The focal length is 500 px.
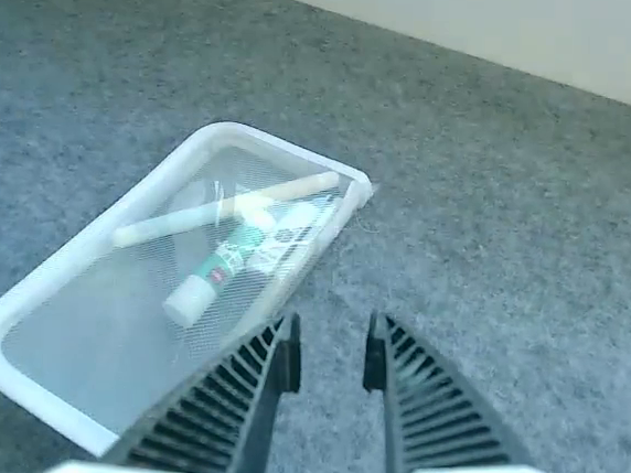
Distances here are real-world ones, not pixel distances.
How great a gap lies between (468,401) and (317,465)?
15.8 cm

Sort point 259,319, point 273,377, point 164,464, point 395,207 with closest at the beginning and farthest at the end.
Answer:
point 164,464, point 273,377, point 259,319, point 395,207

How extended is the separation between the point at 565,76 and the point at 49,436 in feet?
1.562

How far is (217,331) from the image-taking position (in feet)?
0.884

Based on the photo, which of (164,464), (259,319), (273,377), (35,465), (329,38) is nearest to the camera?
(164,464)

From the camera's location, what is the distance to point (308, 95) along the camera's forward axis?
40.8 centimetres

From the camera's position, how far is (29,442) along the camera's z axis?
0.231m

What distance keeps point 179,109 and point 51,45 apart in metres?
0.140

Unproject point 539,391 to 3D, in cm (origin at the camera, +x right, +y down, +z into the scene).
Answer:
(11.7, 8.1, 25.7)

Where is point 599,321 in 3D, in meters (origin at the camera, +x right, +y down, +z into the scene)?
(0.167, 0.050, 0.286)

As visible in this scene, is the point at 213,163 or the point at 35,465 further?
the point at 213,163

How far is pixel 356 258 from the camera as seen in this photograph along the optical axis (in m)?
0.305

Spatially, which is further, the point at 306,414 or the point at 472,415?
the point at 306,414

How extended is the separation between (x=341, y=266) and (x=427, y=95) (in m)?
0.199

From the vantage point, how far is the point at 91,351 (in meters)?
0.260

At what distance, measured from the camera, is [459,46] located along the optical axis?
47.3cm

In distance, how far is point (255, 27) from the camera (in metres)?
0.468

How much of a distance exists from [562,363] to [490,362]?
41mm

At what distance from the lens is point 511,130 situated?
15.55 inches

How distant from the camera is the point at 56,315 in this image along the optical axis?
10.68 inches

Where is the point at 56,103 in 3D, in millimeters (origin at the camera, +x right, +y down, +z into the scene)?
(-193, -100, 381)

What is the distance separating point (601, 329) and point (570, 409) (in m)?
0.058
